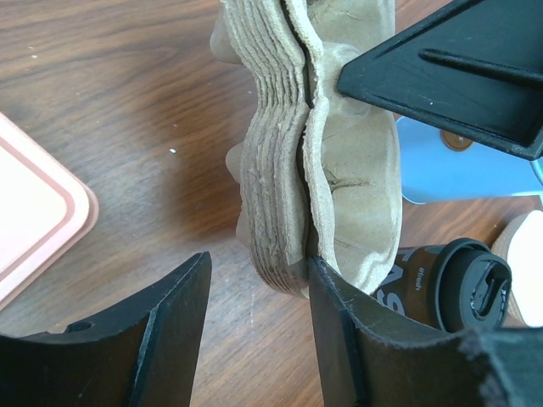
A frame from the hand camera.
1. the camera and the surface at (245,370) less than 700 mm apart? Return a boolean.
true
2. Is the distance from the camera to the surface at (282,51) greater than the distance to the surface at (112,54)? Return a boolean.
false
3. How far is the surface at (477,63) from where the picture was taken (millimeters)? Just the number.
116
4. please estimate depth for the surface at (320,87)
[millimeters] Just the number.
136
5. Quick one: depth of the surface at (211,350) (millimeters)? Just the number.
257
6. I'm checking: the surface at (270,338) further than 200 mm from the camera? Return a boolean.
true
